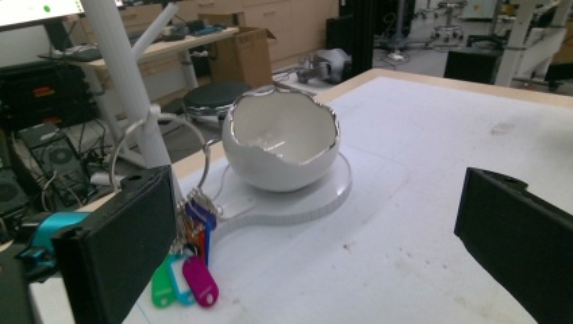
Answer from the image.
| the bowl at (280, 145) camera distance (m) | 0.392 |
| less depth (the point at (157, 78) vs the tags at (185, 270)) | tags at (185, 270) |
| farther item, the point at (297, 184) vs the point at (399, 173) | point at (399, 173) |
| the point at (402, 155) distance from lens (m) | 0.419 |
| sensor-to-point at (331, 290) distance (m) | 0.253 |
